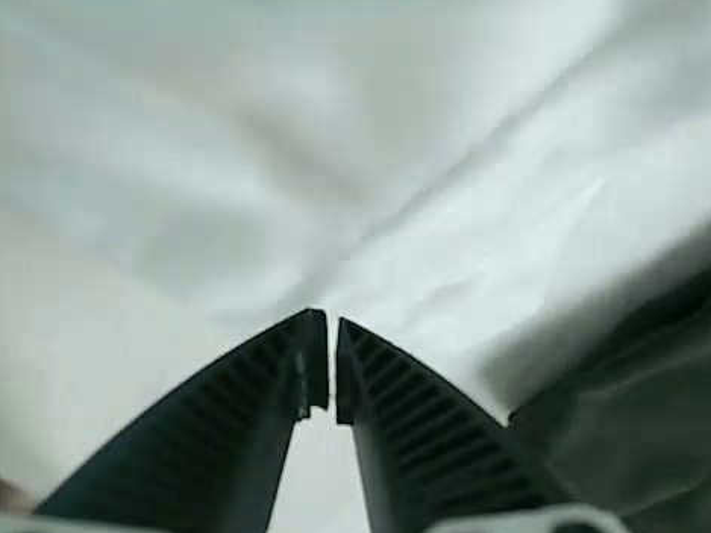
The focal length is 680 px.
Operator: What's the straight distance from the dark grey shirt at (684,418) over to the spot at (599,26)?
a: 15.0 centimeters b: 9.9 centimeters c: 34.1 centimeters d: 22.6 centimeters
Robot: b: 9.9 centimeters
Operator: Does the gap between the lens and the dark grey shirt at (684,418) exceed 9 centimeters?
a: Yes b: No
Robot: a: Yes
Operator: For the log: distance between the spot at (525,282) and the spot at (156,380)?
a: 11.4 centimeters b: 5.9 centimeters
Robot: a: 11.4 centimeters
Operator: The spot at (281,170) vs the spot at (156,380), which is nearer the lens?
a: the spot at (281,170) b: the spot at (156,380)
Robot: a: the spot at (281,170)
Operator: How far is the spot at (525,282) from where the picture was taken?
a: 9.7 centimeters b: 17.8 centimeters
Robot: b: 17.8 centimeters
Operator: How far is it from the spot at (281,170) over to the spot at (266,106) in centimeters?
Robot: 1.6 centimeters.
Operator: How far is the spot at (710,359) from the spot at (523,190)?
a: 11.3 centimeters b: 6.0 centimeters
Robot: b: 6.0 centimeters
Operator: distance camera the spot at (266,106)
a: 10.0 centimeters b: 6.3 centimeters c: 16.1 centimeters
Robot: c: 16.1 centimeters
